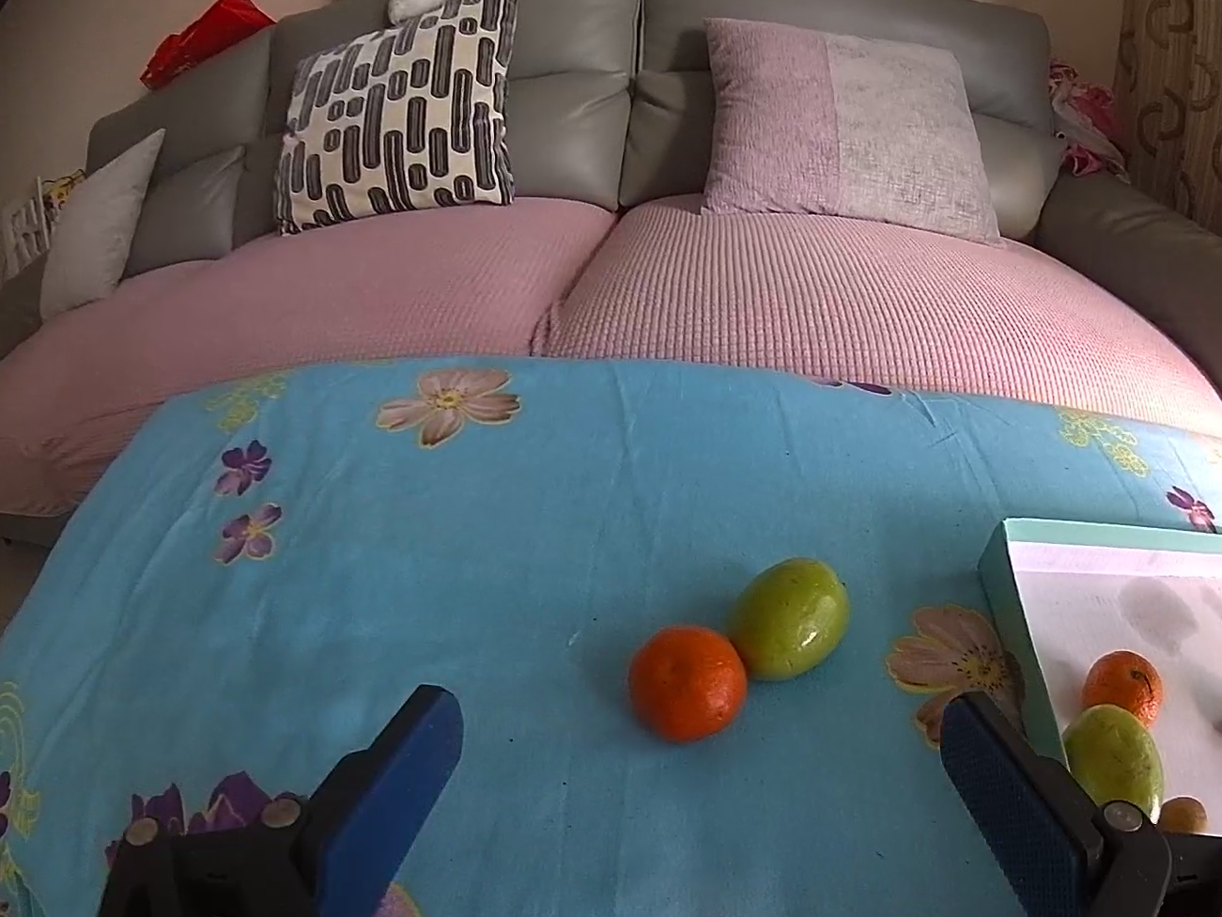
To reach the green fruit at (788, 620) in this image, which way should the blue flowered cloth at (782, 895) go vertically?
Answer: up
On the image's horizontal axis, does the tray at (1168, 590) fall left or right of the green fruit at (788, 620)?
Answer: right
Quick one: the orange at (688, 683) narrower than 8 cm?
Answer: yes
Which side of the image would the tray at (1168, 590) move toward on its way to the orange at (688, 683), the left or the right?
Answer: left
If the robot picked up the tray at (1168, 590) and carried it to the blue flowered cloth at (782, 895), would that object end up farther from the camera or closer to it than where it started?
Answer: closer
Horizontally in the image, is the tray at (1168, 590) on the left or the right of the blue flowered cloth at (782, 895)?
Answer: right
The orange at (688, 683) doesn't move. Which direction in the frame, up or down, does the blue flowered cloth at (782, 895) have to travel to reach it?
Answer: up
